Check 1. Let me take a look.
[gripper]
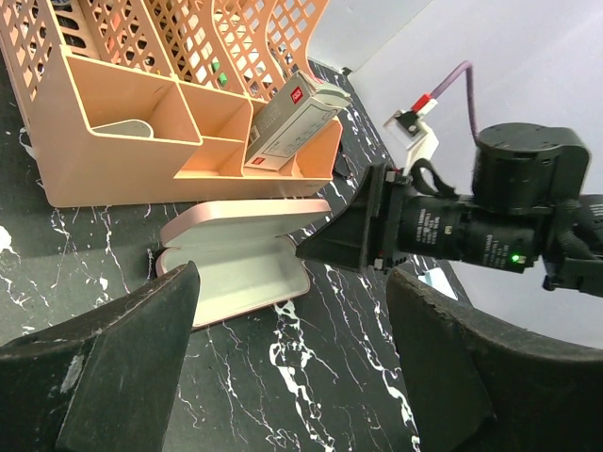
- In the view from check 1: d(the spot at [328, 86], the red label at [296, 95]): 3.3 centimetres
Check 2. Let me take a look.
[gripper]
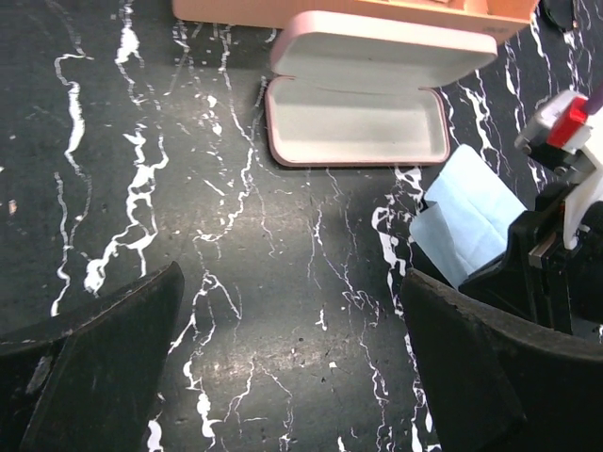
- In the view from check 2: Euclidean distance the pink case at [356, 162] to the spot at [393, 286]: 10.6 centimetres
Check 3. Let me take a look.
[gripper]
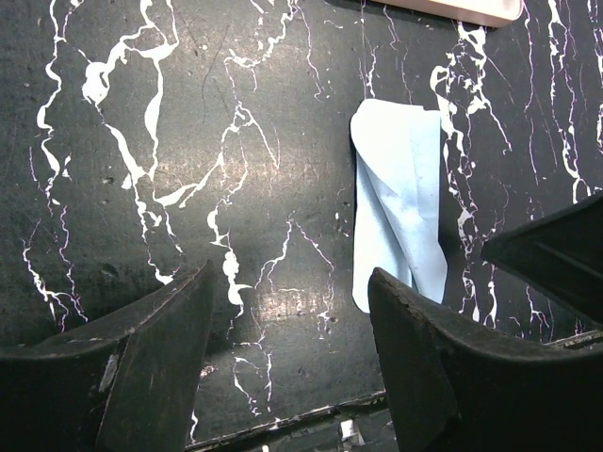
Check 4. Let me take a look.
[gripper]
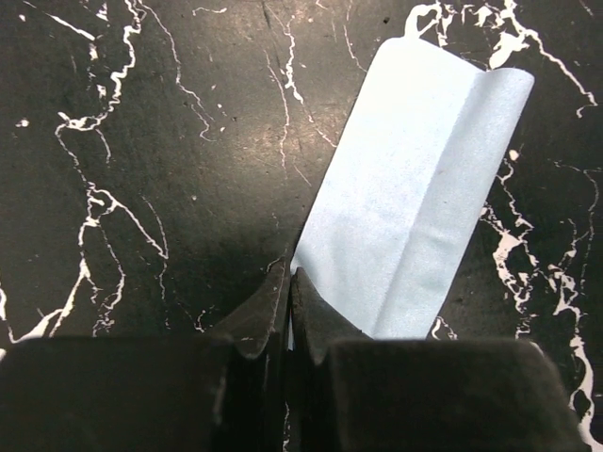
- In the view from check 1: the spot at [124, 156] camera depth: 25.0 centimetres
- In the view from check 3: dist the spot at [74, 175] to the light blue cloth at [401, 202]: 18.5 centimetres
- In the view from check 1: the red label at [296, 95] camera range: 34.1 centimetres
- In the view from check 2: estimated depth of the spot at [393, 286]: 30.5 centimetres
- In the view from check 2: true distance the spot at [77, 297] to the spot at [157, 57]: 17.6 centimetres
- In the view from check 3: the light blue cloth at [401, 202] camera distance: 24.0 centimetres
